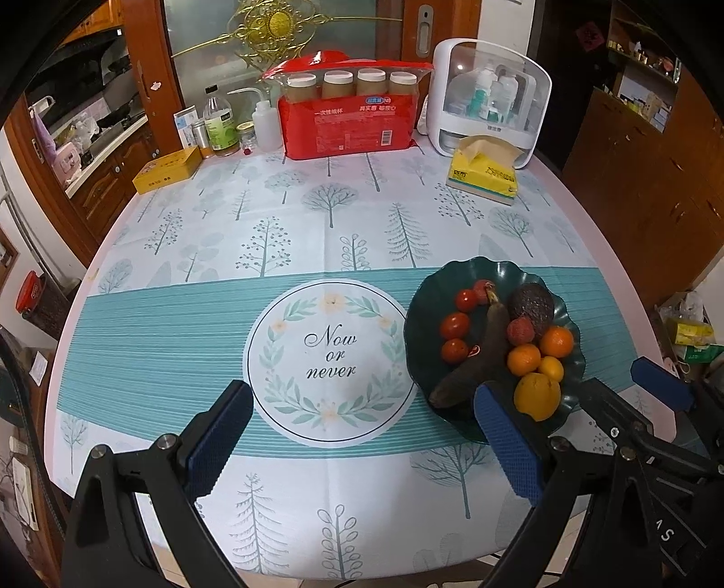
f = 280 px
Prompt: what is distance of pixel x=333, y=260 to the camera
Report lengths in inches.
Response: Depth: 14.7 inches.

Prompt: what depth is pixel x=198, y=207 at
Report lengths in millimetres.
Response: 452 millimetres from the camera.

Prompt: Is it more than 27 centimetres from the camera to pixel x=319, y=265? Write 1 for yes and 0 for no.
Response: 1

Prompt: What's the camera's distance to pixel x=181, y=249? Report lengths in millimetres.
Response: Its depth is about 391 millimetres.

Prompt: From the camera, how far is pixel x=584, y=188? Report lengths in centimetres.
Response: Around 143.6 centimetres.

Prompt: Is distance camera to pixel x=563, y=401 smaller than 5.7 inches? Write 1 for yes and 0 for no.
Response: 0

